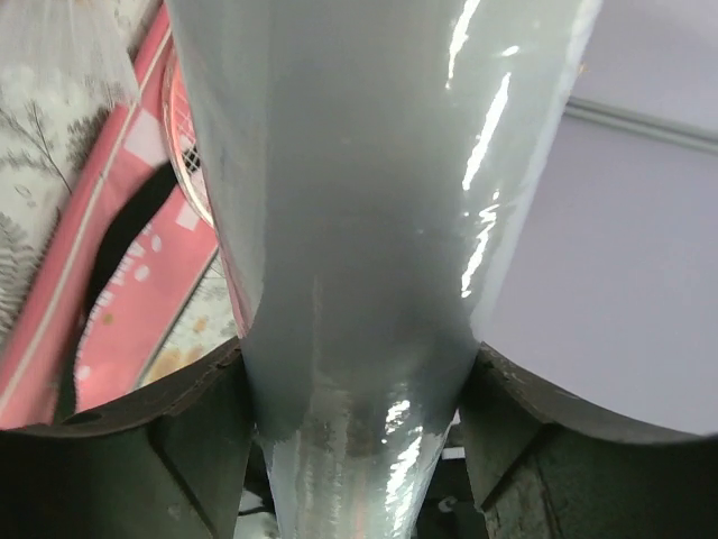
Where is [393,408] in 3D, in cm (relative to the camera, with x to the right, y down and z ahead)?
(0.7, 3.0, 9.8)

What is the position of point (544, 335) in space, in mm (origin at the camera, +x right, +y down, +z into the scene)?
(354, 118, 837)

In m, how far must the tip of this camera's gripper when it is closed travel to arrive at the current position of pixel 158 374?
0.324

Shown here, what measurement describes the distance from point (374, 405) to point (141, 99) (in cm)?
25.6

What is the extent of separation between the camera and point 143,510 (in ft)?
0.206

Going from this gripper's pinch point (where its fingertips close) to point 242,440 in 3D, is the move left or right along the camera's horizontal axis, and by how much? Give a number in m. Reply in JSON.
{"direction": "left", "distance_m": 0.027}

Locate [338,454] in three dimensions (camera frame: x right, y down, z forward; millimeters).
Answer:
(-6, 45, 109)

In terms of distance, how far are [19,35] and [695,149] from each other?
0.976m

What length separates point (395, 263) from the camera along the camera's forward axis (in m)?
0.072

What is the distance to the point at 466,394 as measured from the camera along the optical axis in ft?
0.348

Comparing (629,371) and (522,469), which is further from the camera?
(629,371)

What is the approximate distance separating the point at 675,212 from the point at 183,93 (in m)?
0.856

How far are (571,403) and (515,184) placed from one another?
42 mm

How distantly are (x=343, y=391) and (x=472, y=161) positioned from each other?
0.179 feet

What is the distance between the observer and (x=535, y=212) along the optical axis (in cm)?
85.5

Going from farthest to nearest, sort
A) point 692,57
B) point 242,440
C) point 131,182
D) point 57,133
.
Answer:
point 692,57, point 131,182, point 57,133, point 242,440

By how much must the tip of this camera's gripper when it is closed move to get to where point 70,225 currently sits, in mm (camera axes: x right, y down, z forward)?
(-167, -48, 103)

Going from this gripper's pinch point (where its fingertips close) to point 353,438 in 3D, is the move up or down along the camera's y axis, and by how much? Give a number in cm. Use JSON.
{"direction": "down", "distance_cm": 2.0}

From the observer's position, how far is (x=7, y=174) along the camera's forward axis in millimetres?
222

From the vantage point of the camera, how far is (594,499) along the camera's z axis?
55 mm

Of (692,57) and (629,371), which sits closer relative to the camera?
(692,57)

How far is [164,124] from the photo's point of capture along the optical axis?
11.14 inches

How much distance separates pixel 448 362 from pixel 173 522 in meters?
0.059

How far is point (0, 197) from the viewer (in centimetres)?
22.3

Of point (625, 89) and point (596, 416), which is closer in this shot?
point (596, 416)

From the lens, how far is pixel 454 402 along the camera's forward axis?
0.362ft

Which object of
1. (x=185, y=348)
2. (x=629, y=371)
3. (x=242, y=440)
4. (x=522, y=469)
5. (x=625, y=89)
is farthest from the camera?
(x=629, y=371)
